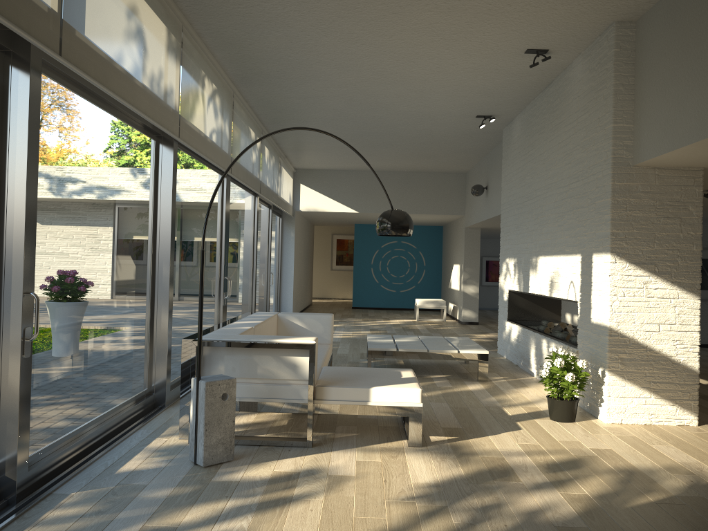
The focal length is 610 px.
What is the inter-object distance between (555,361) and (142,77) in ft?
11.6

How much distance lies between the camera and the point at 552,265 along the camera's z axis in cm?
600

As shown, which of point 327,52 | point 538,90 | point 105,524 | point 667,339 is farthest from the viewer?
point 538,90

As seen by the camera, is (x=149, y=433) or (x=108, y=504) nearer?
(x=108, y=504)

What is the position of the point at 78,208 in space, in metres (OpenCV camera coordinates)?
(-1.56, -0.28, 3.48)

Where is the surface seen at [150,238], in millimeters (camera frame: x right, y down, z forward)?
(-1549, -148, 4665)

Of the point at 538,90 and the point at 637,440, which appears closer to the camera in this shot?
the point at 637,440

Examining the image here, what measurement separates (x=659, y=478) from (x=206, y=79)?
15.3 feet

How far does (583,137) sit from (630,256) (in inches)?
47.2

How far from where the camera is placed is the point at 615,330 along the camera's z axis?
4626 millimetres

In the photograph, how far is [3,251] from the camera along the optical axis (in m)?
2.86

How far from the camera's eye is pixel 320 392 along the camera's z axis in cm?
390

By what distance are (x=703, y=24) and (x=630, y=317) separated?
2.07 meters

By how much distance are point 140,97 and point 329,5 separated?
61.2 inches

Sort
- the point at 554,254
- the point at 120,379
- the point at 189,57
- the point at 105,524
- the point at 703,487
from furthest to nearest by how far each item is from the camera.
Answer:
the point at 554,254 > the point at 189,57 > the point at 120,379 > the point at 703,487 > the point at 105,524

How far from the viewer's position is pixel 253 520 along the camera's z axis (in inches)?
107

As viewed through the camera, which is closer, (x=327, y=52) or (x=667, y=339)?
(x=667, y=339)

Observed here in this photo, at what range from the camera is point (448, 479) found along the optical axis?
3.31 meters

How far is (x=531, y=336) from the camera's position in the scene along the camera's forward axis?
6.69 metres

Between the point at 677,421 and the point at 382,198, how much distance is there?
8360 mm

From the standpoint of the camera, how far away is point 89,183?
11.9 ft

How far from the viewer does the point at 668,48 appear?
13.6 ft

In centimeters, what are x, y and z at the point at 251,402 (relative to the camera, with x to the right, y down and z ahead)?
(-65, 92, 390)
